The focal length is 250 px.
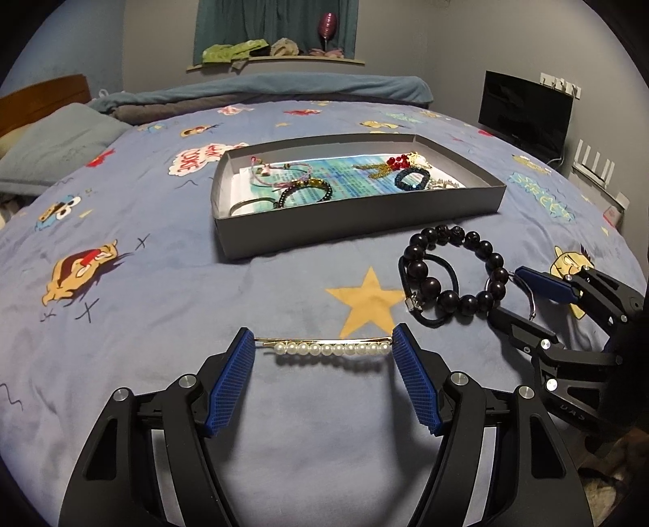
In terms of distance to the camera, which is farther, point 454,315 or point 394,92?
point 394,92

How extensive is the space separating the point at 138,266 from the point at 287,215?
127 millimetres

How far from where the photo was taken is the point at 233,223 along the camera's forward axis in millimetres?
156

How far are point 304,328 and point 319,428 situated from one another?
0.055m

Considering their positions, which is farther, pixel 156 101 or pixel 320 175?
pixel 156 101

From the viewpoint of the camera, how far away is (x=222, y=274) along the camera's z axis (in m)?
0.160

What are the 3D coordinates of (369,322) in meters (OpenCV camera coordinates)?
(0.026, 0.031, 0.140)

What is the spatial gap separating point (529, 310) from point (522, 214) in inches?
6.55

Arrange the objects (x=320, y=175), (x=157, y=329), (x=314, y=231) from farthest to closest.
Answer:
(x=320, y=175), (x=314, y=231), (x=157, y=329)

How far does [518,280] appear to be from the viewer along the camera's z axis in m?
0.157

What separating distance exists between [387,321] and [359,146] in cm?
28.7

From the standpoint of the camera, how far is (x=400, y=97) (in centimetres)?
104.1

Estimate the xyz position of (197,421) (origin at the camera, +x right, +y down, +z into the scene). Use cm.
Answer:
(-3.9, 4.7, 5.8)

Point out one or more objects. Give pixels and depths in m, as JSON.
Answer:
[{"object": "bed", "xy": [162, 251], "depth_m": 0.177}, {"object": "grey box", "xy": [357, 226], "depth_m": 0.187}, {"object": "pearl hair clip", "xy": [328, 348], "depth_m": 0.117}]

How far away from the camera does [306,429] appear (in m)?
0.098

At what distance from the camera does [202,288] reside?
0.148 metres

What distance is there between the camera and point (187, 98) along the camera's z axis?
816mm

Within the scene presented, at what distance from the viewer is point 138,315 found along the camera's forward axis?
123mm
